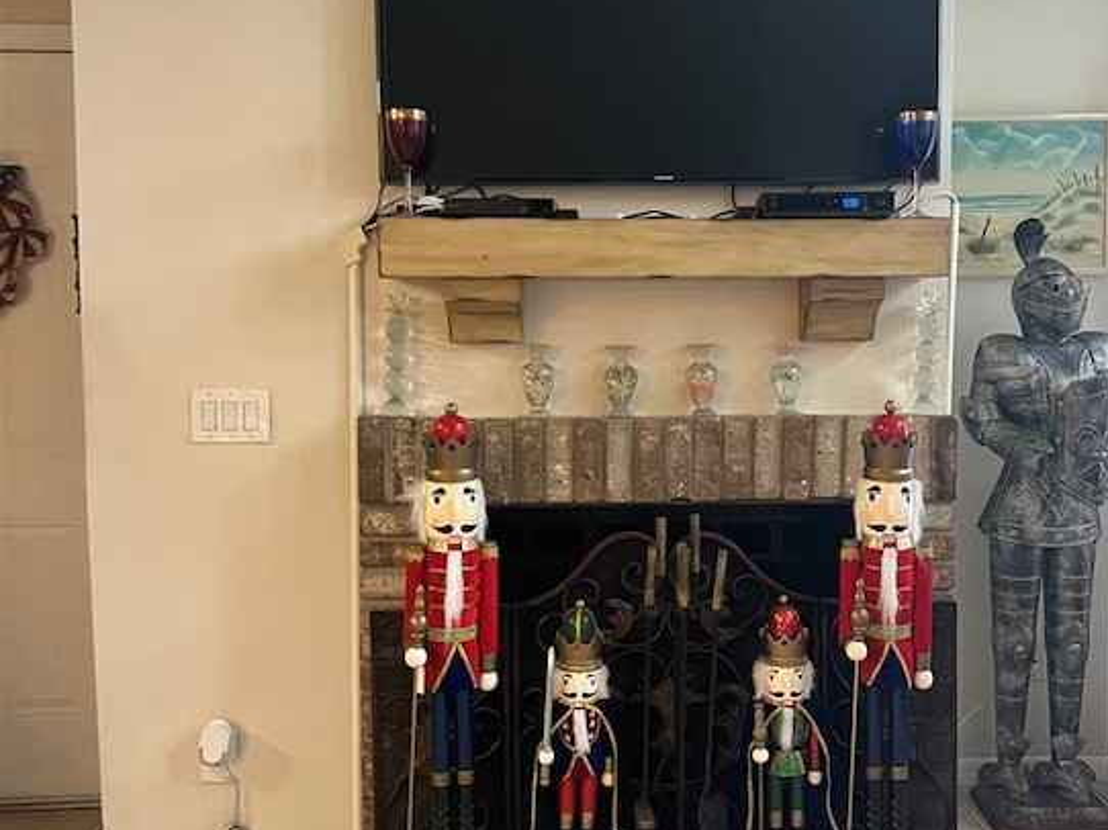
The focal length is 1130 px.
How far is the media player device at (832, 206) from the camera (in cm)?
233.0
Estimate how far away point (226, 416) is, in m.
2.465
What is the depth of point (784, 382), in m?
2.457
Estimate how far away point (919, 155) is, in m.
2.303
